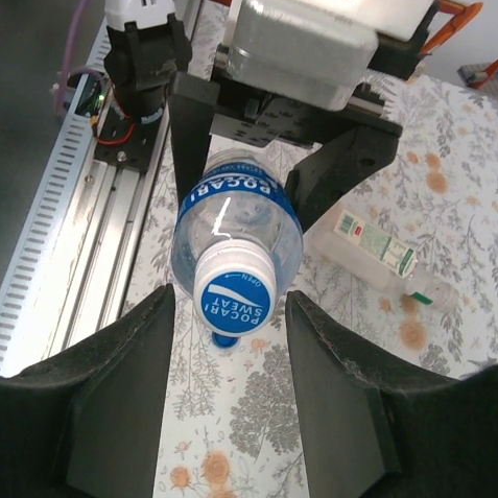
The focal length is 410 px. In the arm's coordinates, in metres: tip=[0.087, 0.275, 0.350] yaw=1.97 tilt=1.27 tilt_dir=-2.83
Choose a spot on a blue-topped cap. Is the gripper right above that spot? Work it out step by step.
Blue-topped cap: pixel (235, 295)
Going straight down, the gripper lands at: (230, 298)
Error right in the image ≈ 0.001 m
Error up in the image ≈ -0.001 m
Image right, in the arm's axes = (cos(yaw), sin(yaw)) = (cos(1.97), sin(1.97)) = (-0.389, 0.921)
Image up, in the arm's axes = (-sin(yaw), cos(yaw)) = (-0.921, -0.389)
Move = error right · image right + error up · image up = 0.001 · (-0.389, 0.921) + (-0.001) · (-0.921, -0.389) = (0.001, 0.001) m
Goal = tip + move = (0.087, 0.275) + (0.001, 0.001) = (0.088, 0.276) m
Length of the move = √(0.001² + 0.001²) = 0.001 m
Lined up (within 0.02 m)? 0.001 < 0.02, so yes
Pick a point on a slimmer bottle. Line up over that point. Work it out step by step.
Slimmer bottle: pixel (374, 243)
Going straight down, the gripper lands at: (230, 298)
Error right in the image ≈ 0.257 m
Error up in the image ≈ 0.159 m
Image right, in the arm's axes = (cos(yaw), sin(yaw)) = (cos(1.97), sin(1.97)) = (-0.389, 0.921)
Image up, in the arm's axes = (-sin(yaw), cos(yaw)) = (-0.921, -0.389)
Move = error right · image right + error up · image up = 0.257 · (-0.389, 0.921) + 0.159 · (-0.921, -0.389) = (-0.246, 0.175) m
Goal = tip + move = (0.087, 0.275) + (-0.246, 0.175) = (-0.159, 0.450) m
Length of the move = √((-0.246)² + 0.175²) = 0.302 m
Lined up to begin with (within 0.02 m)? 0.302 ≥ 0.02, so no
